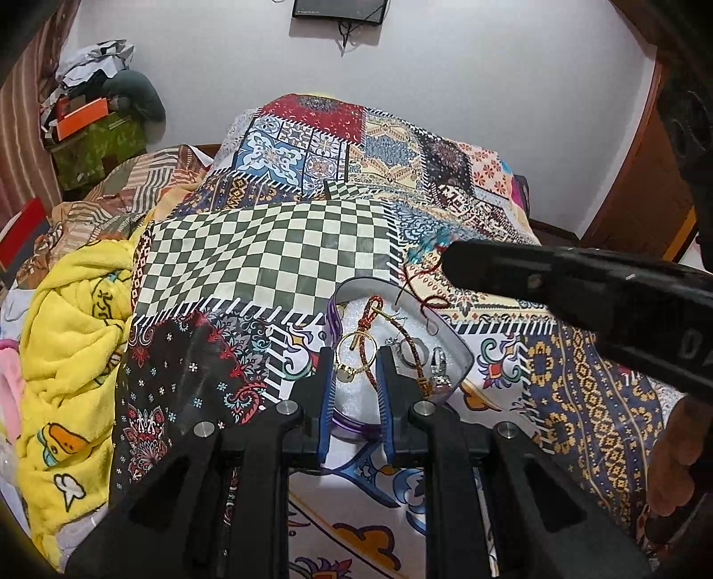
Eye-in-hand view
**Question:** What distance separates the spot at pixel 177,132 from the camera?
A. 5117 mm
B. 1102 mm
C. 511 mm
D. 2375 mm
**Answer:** B

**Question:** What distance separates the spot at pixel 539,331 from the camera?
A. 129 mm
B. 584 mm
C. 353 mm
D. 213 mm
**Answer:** D

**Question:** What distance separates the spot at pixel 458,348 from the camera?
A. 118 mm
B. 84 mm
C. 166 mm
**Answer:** C

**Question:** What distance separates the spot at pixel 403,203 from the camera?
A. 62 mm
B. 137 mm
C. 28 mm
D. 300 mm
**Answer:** D

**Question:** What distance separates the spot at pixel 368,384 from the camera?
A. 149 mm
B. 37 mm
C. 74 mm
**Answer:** A

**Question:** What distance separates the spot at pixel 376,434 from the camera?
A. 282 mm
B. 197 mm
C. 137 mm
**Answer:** C

